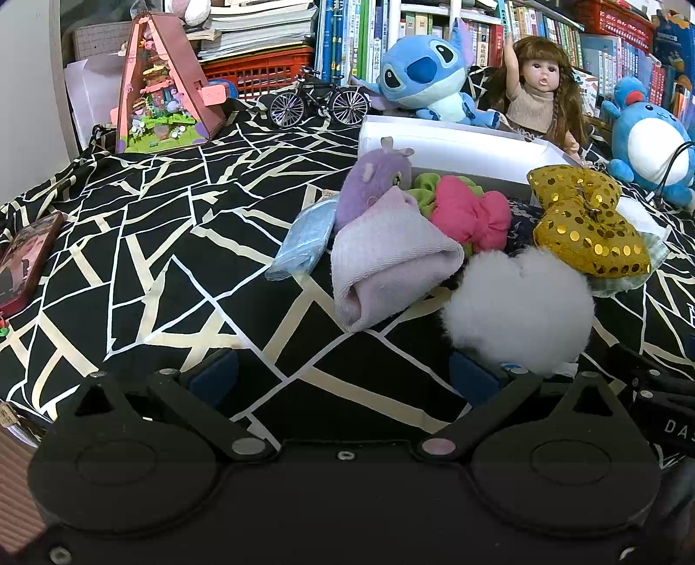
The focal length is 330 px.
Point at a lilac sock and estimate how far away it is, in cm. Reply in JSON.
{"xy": [391, 261], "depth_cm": 15.1}
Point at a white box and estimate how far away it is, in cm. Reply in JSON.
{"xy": [456, 144], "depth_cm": 42.2}
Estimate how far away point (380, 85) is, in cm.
47.3
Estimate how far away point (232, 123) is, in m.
0.532
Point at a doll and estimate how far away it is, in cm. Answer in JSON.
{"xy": [539, 91], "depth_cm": 41.7}
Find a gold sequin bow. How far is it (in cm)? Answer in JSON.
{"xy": [587, 217], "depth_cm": 15.5}
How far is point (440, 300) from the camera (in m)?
0.186
